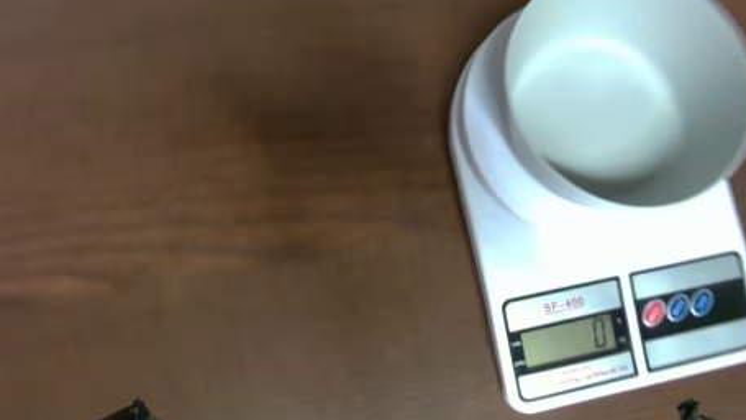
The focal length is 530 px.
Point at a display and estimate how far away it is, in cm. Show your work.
Pixel: (584, 337)
Edges: (523, 350), (614, 330)
Span in the image = √((614 − 523)² + (350 − 330)²) = 93 px
Physical span ≈ 5.2 cm
Distance from the camera = focal length × physical span ÷ span in the image = 530 × 5.2 ÷ 93 = 29.6 cm
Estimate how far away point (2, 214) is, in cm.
28.7
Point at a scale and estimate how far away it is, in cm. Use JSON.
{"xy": [617, 281], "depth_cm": 29.1}
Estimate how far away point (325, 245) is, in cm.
30.1
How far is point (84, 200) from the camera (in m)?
0.292
